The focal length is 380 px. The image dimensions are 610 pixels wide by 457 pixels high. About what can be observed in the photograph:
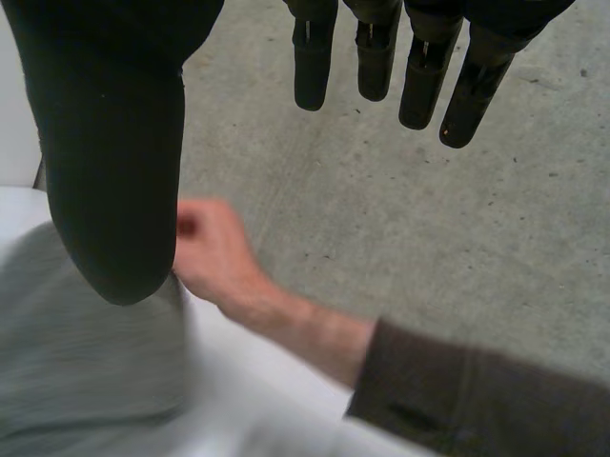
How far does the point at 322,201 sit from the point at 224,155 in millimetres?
218

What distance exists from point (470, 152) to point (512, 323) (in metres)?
0.282

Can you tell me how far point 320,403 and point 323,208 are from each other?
0.325m

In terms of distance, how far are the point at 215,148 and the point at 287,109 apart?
0.163 m

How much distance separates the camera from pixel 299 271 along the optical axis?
0.702m

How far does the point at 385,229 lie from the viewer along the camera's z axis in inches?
25.59

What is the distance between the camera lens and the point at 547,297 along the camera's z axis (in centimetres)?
58.0

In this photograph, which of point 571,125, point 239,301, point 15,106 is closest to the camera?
point 239,301

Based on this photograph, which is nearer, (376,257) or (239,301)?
(239,301)

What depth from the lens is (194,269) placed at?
0.313m

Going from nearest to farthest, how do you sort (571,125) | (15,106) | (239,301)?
(239,301) < (571,125) < (15,106)

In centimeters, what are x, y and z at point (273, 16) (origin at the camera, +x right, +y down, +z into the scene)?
(-5.3, -38.7, 69.0)

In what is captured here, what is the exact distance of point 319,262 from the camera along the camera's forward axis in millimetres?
689

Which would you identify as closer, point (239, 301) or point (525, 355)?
point (239, 301)

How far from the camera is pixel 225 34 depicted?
721 millimetres

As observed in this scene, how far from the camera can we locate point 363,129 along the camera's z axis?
653mm

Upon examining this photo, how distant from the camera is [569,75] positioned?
554 millimetres

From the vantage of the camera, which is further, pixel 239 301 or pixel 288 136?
pixel 288 136

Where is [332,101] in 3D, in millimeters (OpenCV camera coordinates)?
(54, -221, 667)

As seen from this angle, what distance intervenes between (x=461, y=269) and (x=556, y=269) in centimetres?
13.6

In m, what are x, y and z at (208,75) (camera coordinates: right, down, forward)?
(-0.184, -0.296, 0.738)

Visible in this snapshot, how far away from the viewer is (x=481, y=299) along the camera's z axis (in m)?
0.609

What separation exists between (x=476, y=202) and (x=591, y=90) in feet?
0.734
